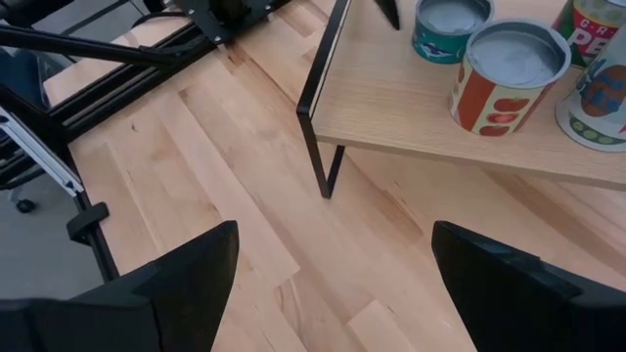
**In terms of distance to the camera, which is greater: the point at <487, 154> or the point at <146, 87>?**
The point at <146, 87>

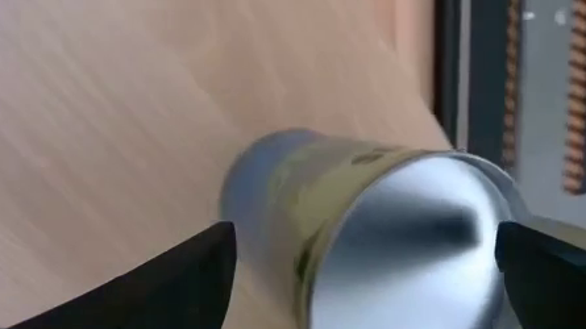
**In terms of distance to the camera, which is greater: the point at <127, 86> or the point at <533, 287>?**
The point at <127, 86>

